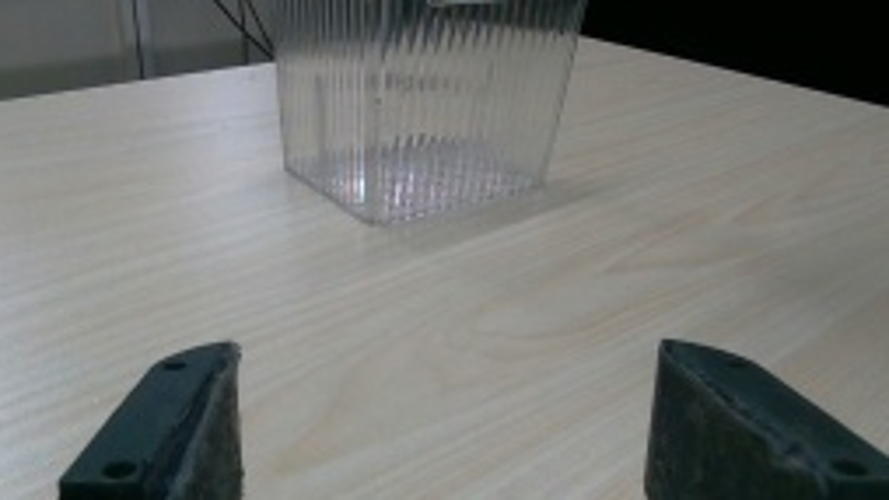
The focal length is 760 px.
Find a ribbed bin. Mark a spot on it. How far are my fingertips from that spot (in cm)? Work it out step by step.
Where the fingertips would meet: pixel (449, 390), depth ≈ 11.4 cm
Ribbed bin: pixel (428, 19), depth ≈ 26.9 cm
Forward = object depth - fingertip depth = 26.9 - 11.4 = 15.5 cm
Right of the fingertips ≈ 0.6 cm
Down from the fingertips ≈ -12.1 cm
Total distance = sqrt(forward^2 + right^2 + down^2) = sqrt(15.5^2 + 0.6^2 + (-12.1)^2) = 19.7 cm
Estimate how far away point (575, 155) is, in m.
0.394
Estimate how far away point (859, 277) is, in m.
0.292
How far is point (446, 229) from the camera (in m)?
0.310
